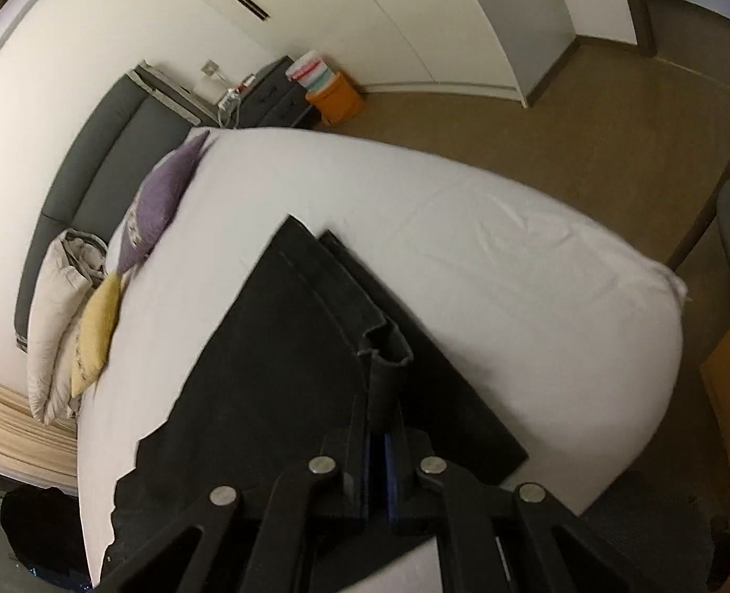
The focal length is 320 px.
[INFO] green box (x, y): green box not visible
[INFO] orange box (x, y): (333, 98)
[INFO] estimated depth of the surface at (147, 362): 445 millimetres
